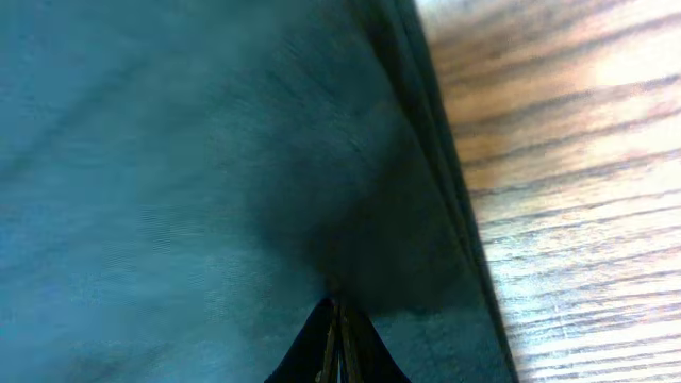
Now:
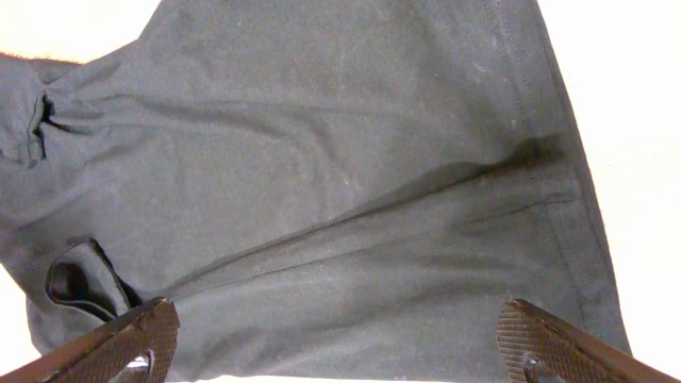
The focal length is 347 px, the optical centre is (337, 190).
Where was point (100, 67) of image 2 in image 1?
out of view
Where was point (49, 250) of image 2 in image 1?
out of view
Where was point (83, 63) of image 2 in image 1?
out of view
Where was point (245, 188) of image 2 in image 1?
out of view
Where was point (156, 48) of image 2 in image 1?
out of view
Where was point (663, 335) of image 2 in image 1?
out of view
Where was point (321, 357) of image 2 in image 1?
out of view
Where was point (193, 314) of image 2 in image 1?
out of view
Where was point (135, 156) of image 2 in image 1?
out of view
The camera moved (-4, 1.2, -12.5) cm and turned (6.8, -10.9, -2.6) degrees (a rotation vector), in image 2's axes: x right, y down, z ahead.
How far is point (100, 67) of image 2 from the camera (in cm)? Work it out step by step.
Match in image 1: out of view, so can't triangulate
Estimated depth ≈ 30.1 cm
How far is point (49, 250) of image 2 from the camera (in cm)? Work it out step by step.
Match in image 1: out of view, so can't triangulate
Estimated depth ≈ 41.0 cm
